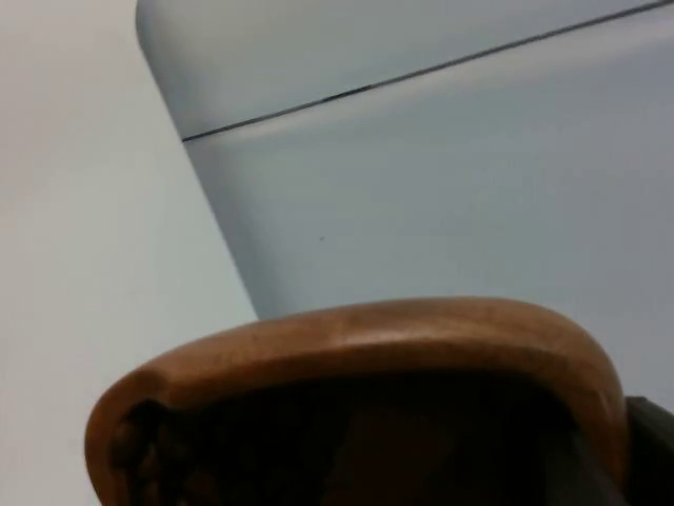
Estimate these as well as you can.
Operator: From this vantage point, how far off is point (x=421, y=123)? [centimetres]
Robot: approximately 46.9 centimetres
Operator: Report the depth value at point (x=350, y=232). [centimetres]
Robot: approximately 53.6 centimetres
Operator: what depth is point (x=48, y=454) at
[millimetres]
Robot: approximately 417 millimetres
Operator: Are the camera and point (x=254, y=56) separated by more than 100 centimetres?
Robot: no
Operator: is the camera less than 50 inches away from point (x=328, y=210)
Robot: yes
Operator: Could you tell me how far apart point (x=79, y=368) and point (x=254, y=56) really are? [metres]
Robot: approximately 0.261 metres
